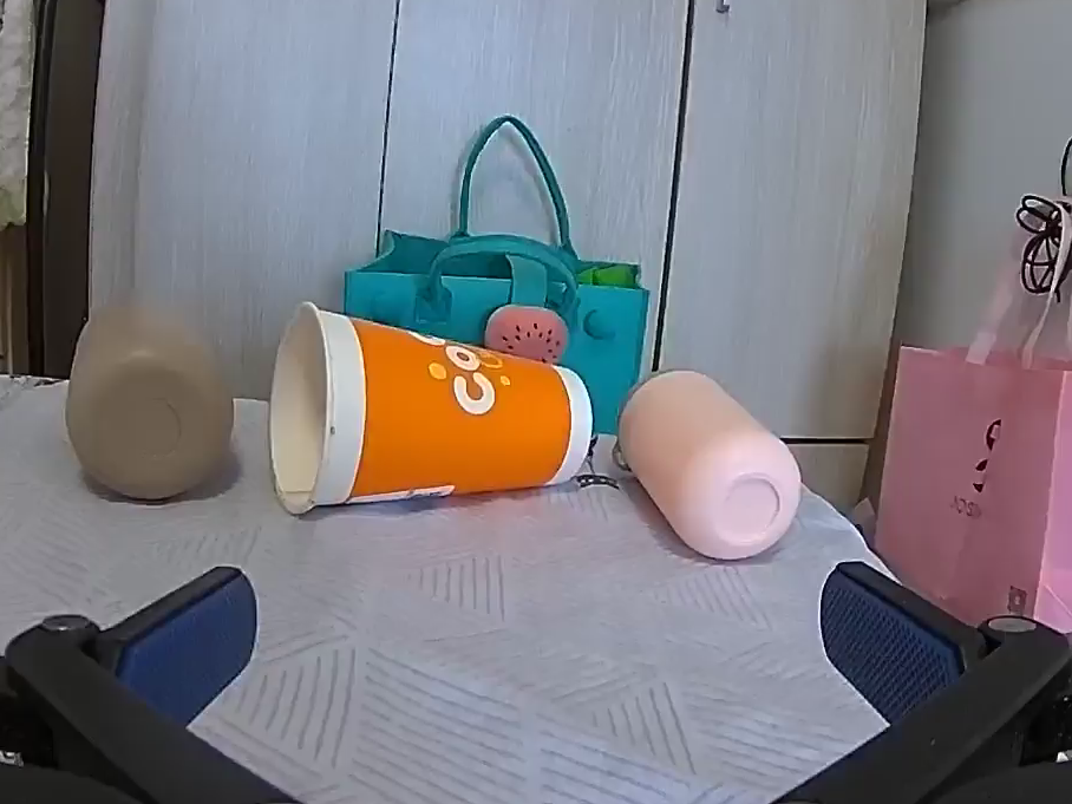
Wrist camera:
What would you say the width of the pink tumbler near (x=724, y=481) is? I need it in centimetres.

5.4 cm.

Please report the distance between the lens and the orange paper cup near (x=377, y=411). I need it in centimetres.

34.3 cm.

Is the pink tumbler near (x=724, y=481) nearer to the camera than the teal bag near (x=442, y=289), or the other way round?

The pink tumbler.

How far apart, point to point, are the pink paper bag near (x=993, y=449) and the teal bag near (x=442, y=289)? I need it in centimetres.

57.4 cm.

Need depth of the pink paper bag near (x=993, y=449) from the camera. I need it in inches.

31.8 in.

